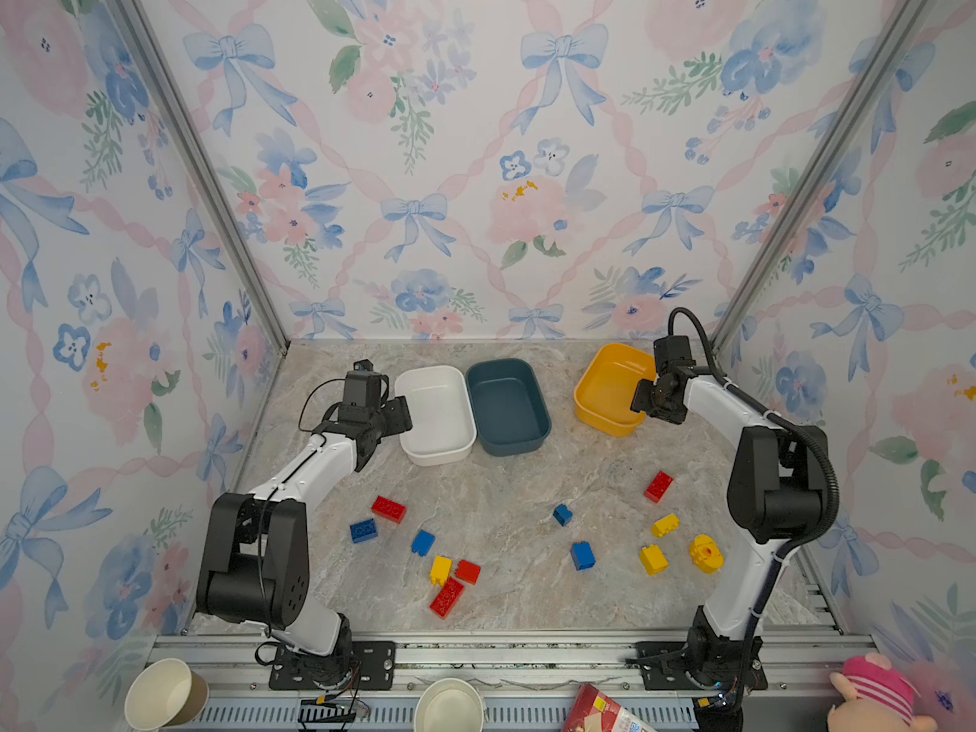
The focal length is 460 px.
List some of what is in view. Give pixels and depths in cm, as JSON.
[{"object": "red lego brick", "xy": [657, 488], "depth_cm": 94.3}, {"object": "red lego brick", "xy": [388, 508], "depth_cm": 91.1}, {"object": "small blue lego brick", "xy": [563, 515], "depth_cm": 89.6}]
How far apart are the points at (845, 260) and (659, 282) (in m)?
0.37
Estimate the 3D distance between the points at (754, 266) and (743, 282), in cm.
5.0
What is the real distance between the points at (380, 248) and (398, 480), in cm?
52.9
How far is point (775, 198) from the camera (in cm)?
95.6
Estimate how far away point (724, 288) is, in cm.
114.1
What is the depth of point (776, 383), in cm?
103.8
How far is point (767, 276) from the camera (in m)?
1.06
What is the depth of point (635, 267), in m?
1.10
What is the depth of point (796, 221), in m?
0.95
